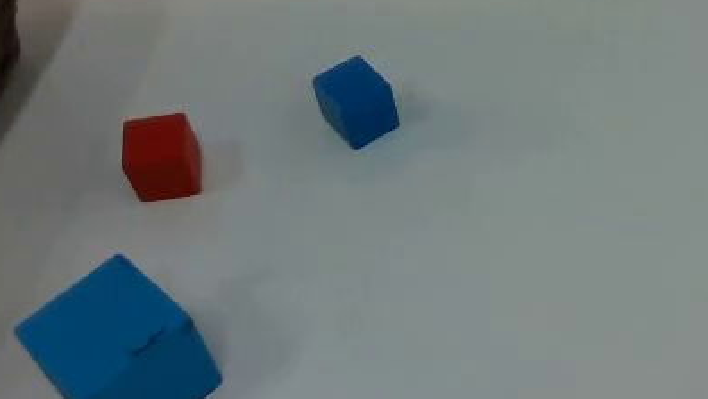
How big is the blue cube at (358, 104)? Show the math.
Real span ≈ 4.0 cm
Edges: (336, 65), (377, 136)
Span in the image = √((377 − 336)² + (136 − 65)²) = 82 px
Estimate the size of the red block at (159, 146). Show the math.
Real span ≈ 3.8 cm
Edges: (155, 117), (167, 197)
Span in the image = √((167 − 155)² + (197 − 117)²) = 81 px
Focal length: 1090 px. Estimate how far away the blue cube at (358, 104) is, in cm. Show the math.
Depth = focal length × real span ÷ span in the image = 1090 × 4.0 ÷ 82 = 53.2 cm
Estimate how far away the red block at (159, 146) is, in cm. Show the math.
Depth = focal length × real span ÷ span in the image = 1090 × 3.8 ÷ 81 = 51.1 cm
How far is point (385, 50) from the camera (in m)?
0.588
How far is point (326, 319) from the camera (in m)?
0.475
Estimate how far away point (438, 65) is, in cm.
57.9
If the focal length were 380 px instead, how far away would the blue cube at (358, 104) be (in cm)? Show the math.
Depth = focal length × real span ÷ span in the image = 380 × 4.0 ÷ 82 = 18.5 cm
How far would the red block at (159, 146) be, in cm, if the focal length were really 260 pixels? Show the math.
Depth = focal length × real span ÷ span in the image = 260 × 3.8 ÷ 81 = 12.2 cm
